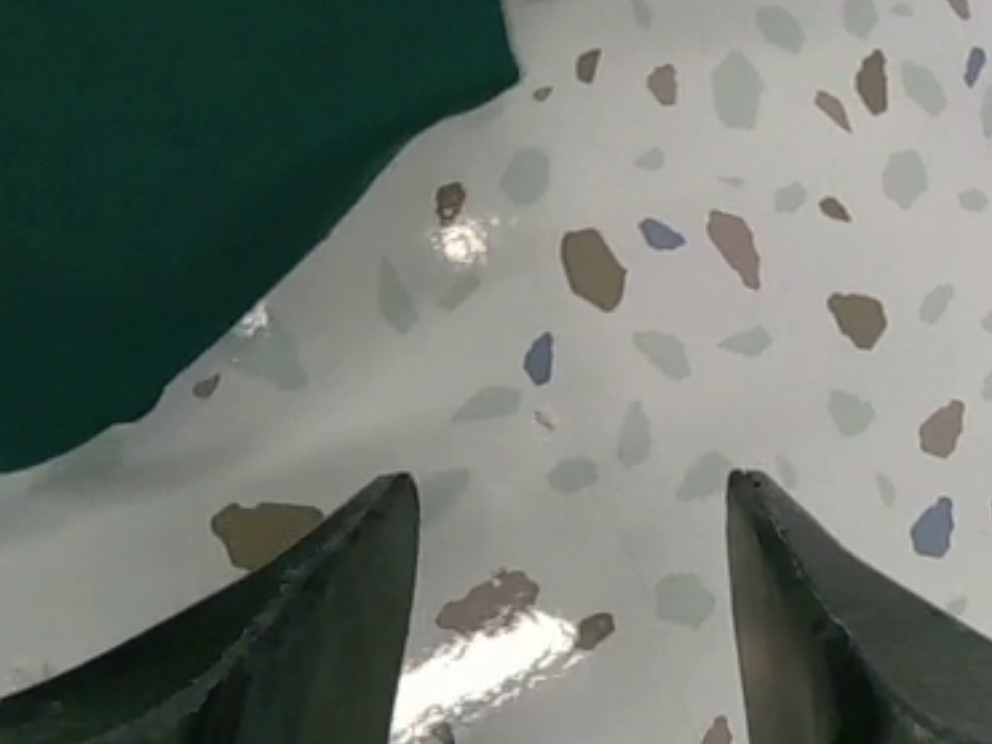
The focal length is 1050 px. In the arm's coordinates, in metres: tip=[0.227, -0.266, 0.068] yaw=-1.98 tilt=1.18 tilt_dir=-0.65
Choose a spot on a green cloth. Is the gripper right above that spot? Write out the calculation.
Green cloth: at (17, 89)
Spot straight below the gripper: (434, 526)
Gap right in the image ~ -0.076 m
Gap up in the image ~ 0.044 m
Image right, in the arm's axes = (cos(yaw), sin(yaw)) = (cos(-1.98), sin(-1.98)) = (-0.398, -0.917)
Image up, in the arm's axes = (-sin(yaw), cos(yaw)) = (0.917, -0.398)
Move = gap right * image right + gap up * image up = -0.076 * (-0.398, -0.917) + 0.044 * (0.917, -0.398) = (0.071, 0.052) m
New position = tip + move = (0.227, -0.266) + (0.071, 0.052) = (0.298, -0.214) m
Length of the move = sqrt(0.071**2 + 0.052**2) = 0.088 m
Lined up (within 0.02 m)? 0.088 >= 0.02, so no
